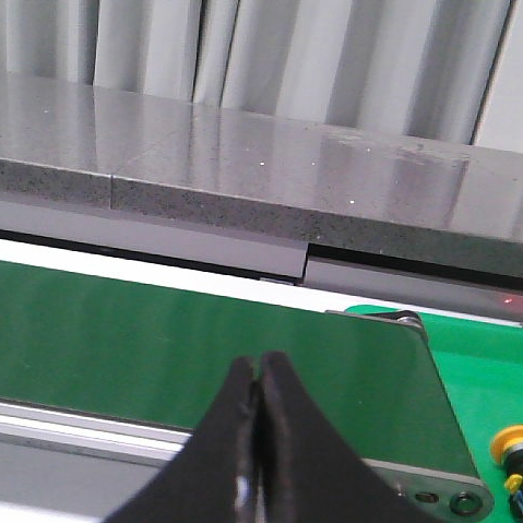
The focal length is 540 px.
### Which half of a mirrored copy of this photo contains the part of the green tray seen at x=477, y=370, right or left?
[1] right
[2] left
[2]

### If this photo were rotated 180 degrees, which side would the green tray seen at x=477, y=370 be on, left or right?
[1] right
[2] left
[2]

